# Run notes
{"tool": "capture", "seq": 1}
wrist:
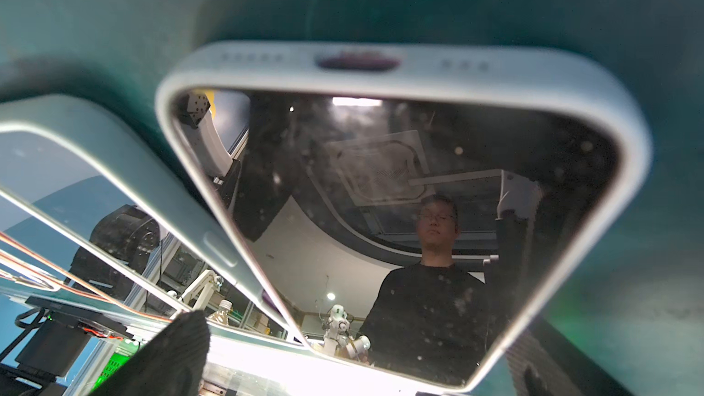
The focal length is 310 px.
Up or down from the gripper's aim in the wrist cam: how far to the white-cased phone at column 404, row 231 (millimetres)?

Approximately 41 millimeters up.

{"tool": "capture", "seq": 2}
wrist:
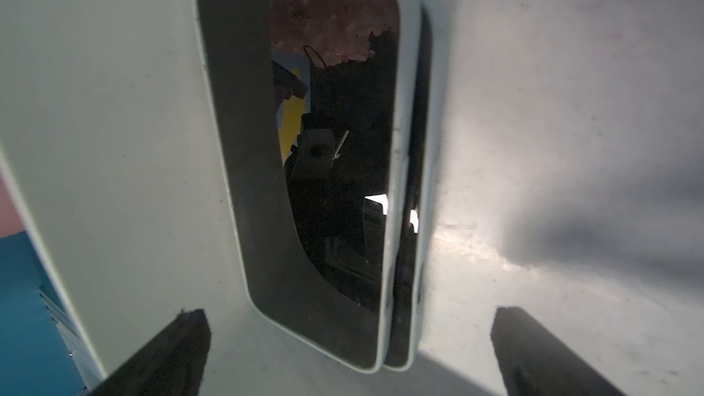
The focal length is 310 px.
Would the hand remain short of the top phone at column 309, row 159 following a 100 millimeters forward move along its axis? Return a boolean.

False

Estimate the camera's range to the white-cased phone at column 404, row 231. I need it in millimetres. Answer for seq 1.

Roughly 74 millimeters from the viewpoint.

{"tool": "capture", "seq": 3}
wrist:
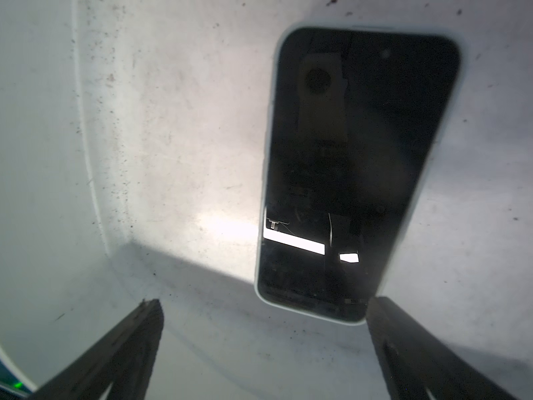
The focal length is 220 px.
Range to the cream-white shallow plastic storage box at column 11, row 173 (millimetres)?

The depth is 108 millimeters.

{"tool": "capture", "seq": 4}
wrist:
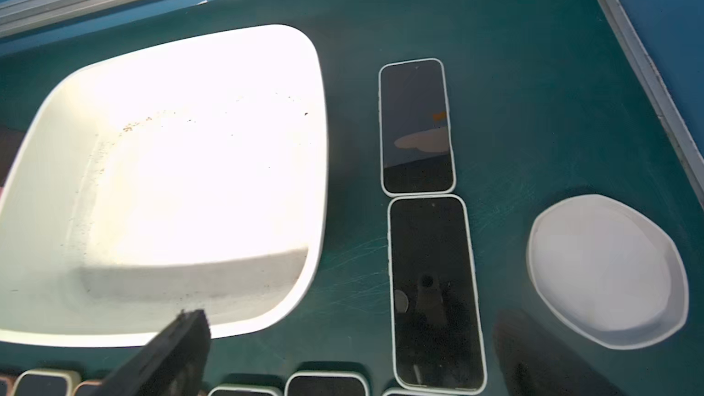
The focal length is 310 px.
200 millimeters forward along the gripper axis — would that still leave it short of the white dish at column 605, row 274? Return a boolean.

False

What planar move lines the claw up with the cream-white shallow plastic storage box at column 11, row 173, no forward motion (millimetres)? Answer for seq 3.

Shift it 125 millimeters left and 47 millimeters up.

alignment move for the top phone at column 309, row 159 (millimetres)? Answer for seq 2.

Go 19 millimeters left and 34 millimeters up.

